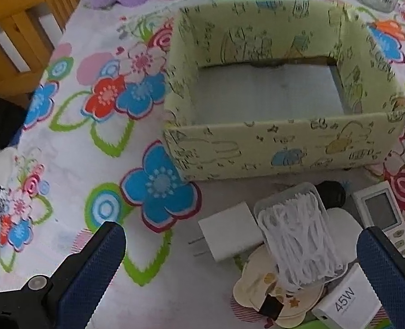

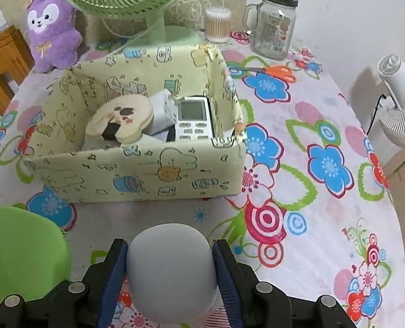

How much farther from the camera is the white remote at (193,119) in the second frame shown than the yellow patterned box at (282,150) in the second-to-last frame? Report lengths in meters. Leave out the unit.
0.06
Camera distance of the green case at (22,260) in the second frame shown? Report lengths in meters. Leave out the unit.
0.09
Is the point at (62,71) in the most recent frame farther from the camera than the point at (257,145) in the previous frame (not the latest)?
Yep
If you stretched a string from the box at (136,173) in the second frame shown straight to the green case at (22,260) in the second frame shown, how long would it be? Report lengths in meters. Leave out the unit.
0.11
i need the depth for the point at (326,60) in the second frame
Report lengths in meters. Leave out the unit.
0.56
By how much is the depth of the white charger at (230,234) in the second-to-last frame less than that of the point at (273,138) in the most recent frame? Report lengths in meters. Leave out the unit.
0.06
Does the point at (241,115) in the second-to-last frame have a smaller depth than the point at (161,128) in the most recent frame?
Nope
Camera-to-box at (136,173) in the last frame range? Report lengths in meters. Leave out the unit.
0.18
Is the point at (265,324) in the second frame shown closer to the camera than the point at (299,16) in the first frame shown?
Yep
